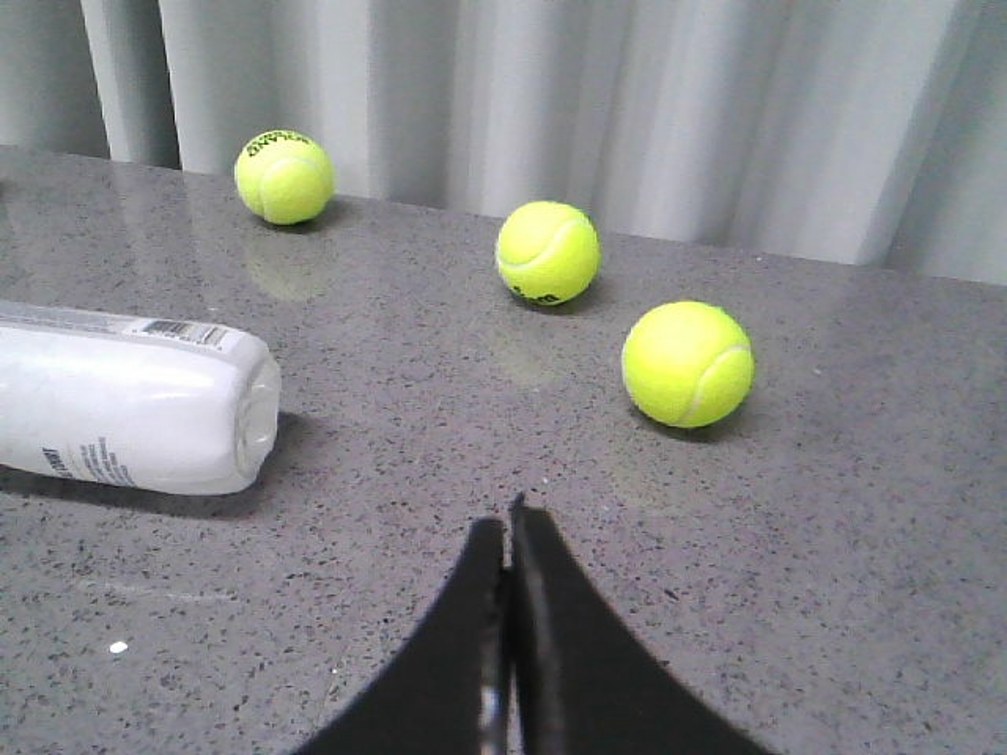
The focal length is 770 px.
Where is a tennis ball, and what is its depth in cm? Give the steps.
Location: (686, 354)
Endpoints: (624, 375), (751, 353)
Size in the image = √((751 - 624)² + (375 - 353)²) = 129 px
True size ≈ 6.4 cm
Distance from the camera = focal length · true size / size in the image = 770 · 6.4 / 129 = 38.2 cm
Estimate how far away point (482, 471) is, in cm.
37.4
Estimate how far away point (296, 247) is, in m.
0.549
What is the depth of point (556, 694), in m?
0.070
